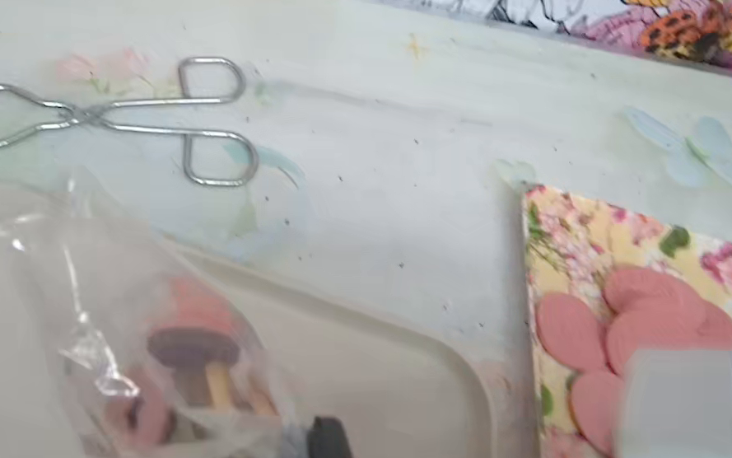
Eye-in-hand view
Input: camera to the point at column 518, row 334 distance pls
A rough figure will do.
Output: 34 cm
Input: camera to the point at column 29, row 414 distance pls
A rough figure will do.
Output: 24 cm
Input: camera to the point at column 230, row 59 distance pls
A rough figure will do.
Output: 39 cm
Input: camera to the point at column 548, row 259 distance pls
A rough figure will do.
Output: 38 cm
